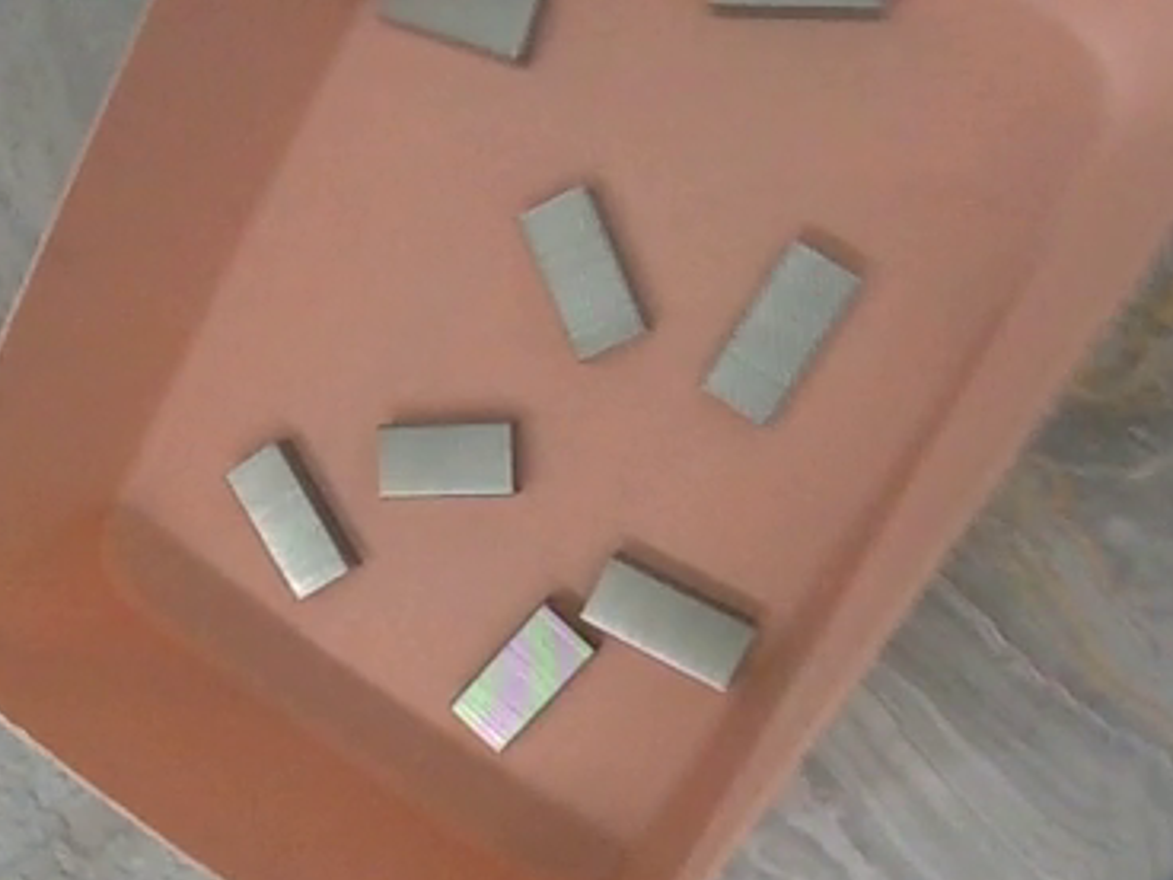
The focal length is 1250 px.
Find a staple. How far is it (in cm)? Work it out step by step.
Position in the image: (272, 483)
Opposite edges: (255, 455), (328, 582)
Apparent size = √((328 − 255)² + (582 − 455)²) = 146 px
Actual size ≈ 2.6 cm
Depth = focal length × actual size / apparent size = 1250 × 2.6 / 146 = 22.3 cm
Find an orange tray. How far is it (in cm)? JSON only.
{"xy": [285, 243], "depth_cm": 21.8}
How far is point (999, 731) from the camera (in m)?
0.203
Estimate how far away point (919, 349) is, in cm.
19.5
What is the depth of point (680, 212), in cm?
20.1
